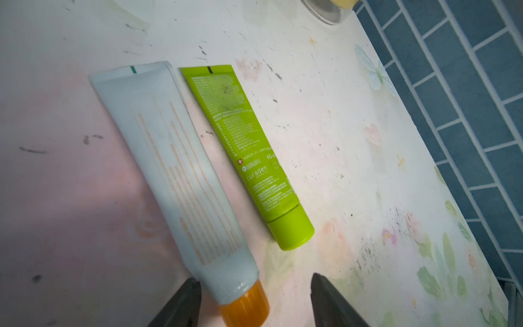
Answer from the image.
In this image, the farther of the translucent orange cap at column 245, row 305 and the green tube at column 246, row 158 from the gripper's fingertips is the green tube.
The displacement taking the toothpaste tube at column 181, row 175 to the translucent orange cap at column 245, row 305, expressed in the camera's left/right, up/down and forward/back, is 0.040 metres right, 0.064 metres down and 0.015 metres back.
